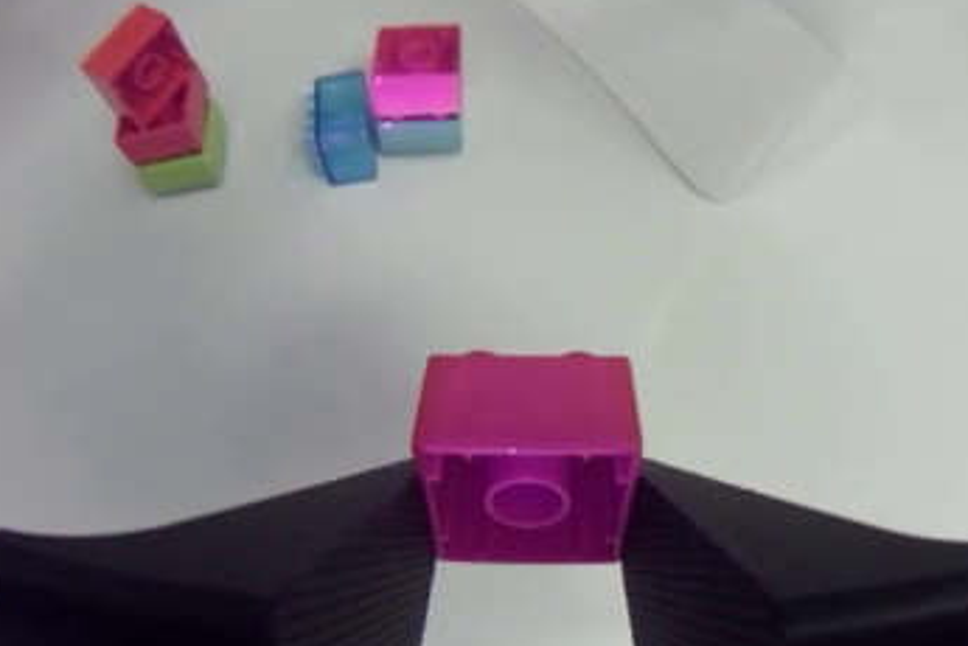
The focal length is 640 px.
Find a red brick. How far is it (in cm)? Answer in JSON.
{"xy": [526, 453], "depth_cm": 8.9}
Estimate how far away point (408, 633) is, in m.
0.085
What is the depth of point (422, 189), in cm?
24.2
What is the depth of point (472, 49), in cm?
27.4
